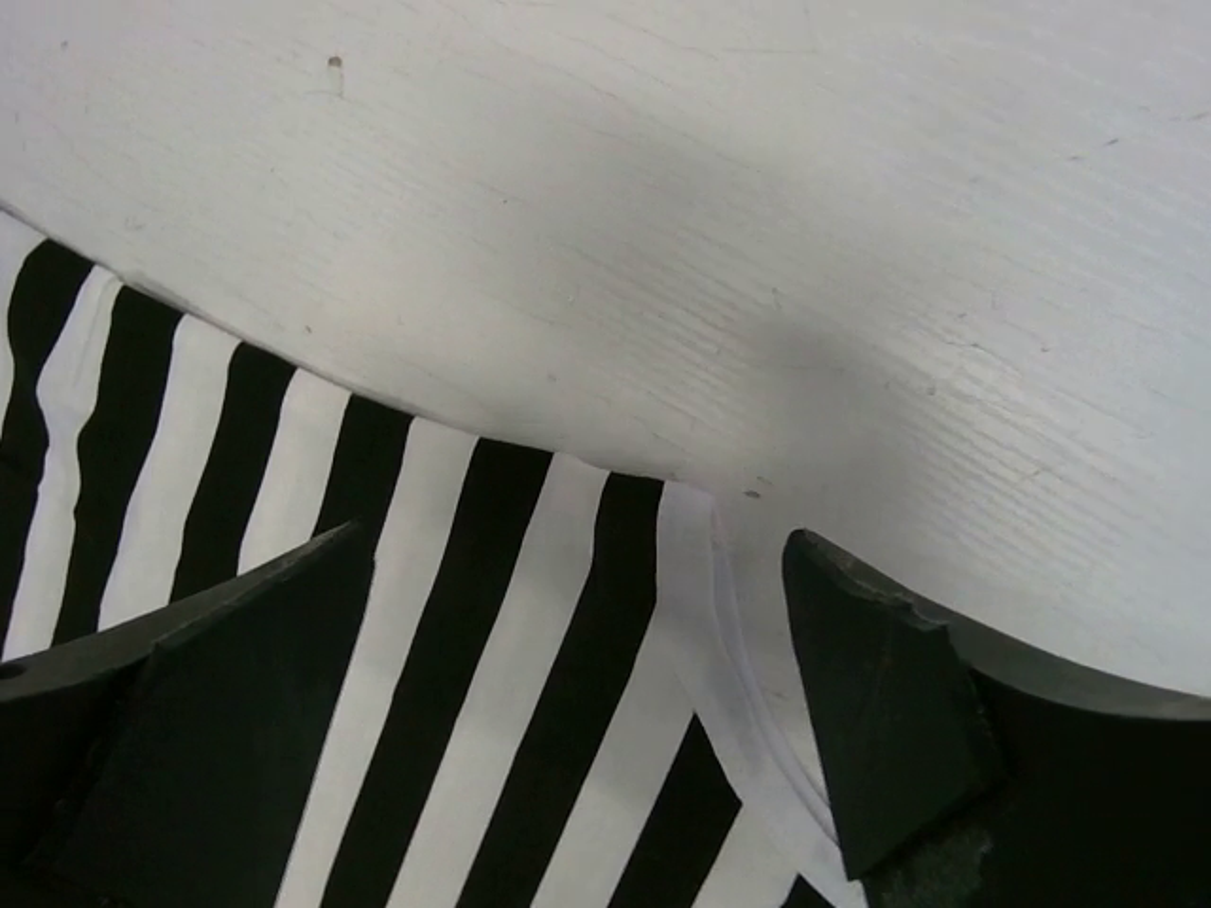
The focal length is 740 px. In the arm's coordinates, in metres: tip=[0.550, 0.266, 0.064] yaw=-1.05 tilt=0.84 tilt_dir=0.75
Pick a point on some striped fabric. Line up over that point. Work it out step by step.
Striped fabric: pixel (519, 757)
Going straight down, the gripper lands at: (617, 521)
Error right in the picture ≈ -0.029 m
Error up in the picture ≈ -0.066 m
Picture right, in the arm's axes = (cos(yaw), sin(yaw)) = (cos(-1.05), sin(-1.05)) = (0.498, -0.867)
Picture up, in the arm's axes = (-sin(yaw), cos(yaw)) = (0.867, 0.498)
Move = error right × picture right + error up × picture up = -0.029 × (0.498, -0.867) + (-0.066) × (0.867, 0.498) = (-0.072, -0.008) m
New position = tip + move = (0.550, 0.266) + (-0.072, -0.008) = (0.478, 0.258) m
Length of the move = √((-0.072)² + (-0.008)²) = 0.072 m
Lined up before moving (within 0.02 m)? 0.072 ≥ 0.02, so no
